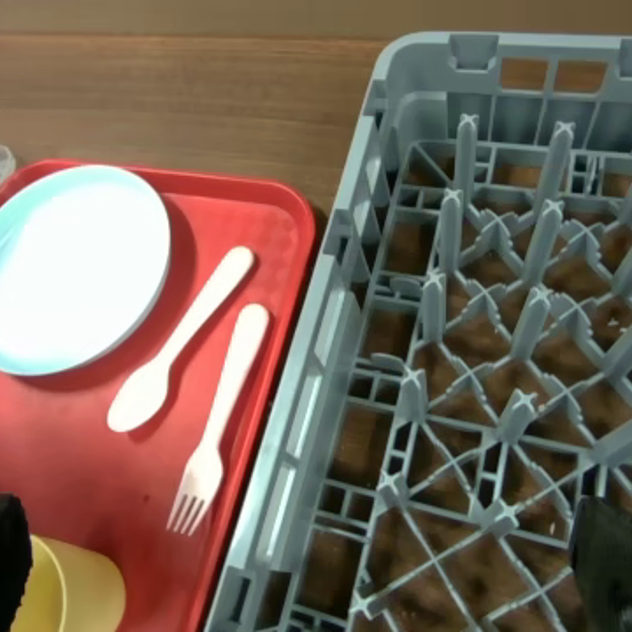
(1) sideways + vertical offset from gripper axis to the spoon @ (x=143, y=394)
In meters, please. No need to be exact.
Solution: Left 0.11 meters, then down 0.14 meters
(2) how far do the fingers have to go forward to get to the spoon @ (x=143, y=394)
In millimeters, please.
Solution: 256 millimeters
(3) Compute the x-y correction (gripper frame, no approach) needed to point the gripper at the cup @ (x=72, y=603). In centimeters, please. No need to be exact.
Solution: Left 11 centimeters, then down 18 centimeters
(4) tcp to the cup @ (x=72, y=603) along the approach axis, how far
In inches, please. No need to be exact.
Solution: 5 inches
